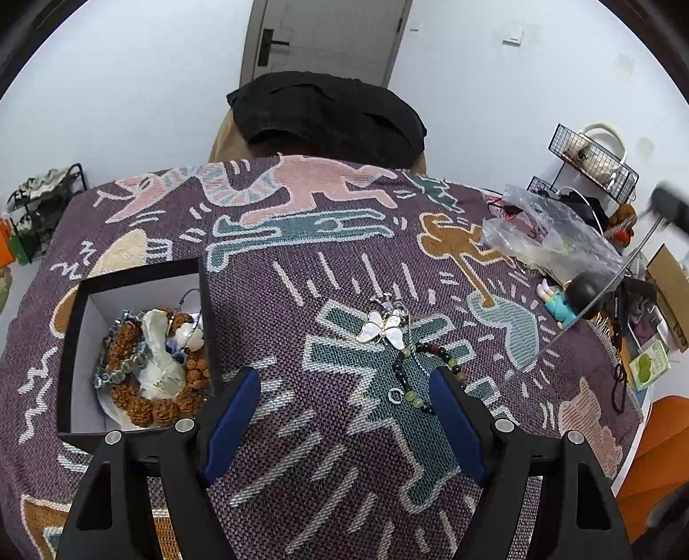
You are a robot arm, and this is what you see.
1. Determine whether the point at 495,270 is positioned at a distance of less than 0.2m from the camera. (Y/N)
N
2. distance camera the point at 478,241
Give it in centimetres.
38.9cm
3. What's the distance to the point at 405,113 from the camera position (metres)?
0.585m
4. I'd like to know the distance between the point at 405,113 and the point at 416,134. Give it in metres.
0.064m
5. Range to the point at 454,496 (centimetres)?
13.5cm
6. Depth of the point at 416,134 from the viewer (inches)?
23.5in
